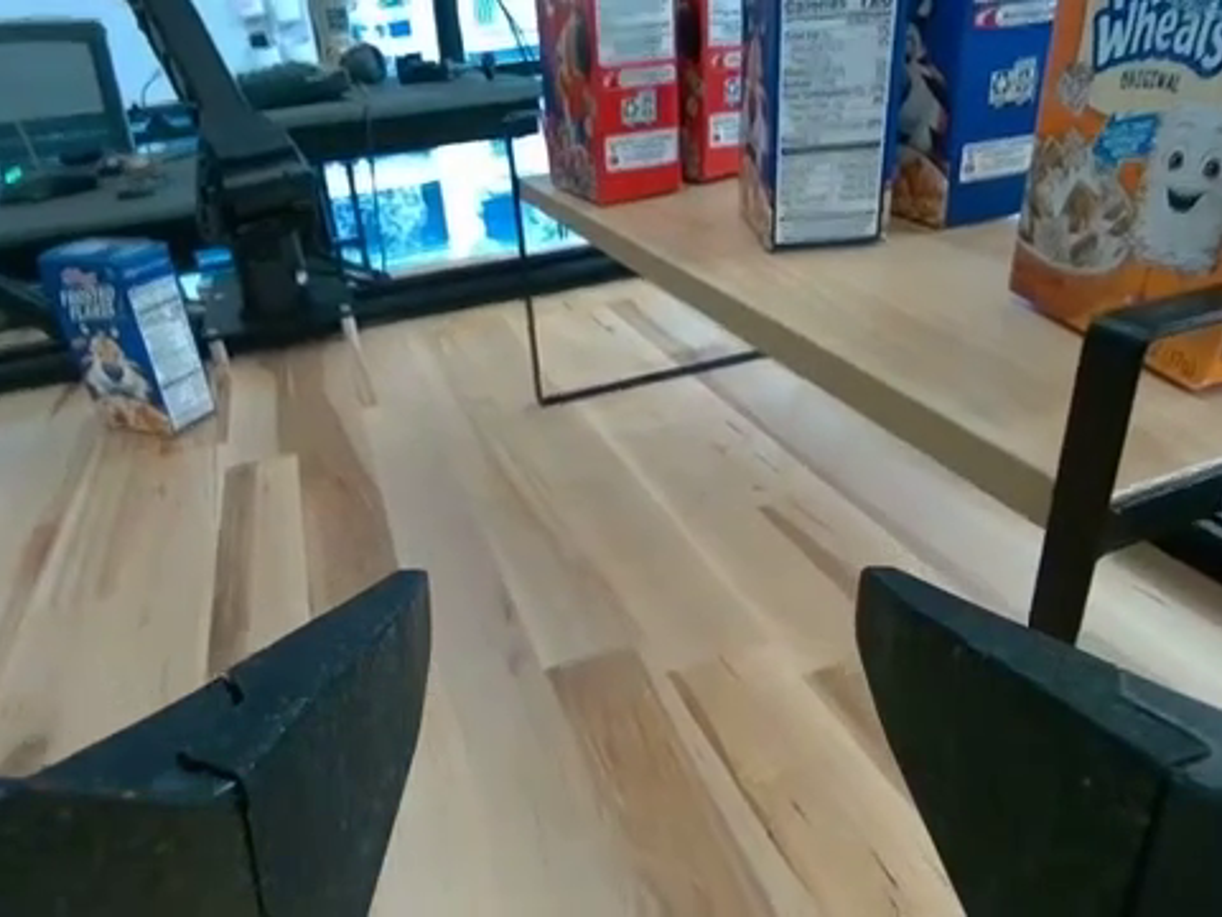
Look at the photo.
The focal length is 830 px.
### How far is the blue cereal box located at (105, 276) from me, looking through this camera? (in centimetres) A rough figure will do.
The blue cereal box located at (105, 276) sits about 51 centimetres away.

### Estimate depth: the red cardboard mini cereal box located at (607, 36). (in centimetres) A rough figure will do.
36 centimetres, roughly.

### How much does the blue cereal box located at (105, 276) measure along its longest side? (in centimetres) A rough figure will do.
It's about 13 centimetres long.

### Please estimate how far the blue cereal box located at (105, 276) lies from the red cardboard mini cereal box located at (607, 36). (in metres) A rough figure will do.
I'd say 0.35 metres.

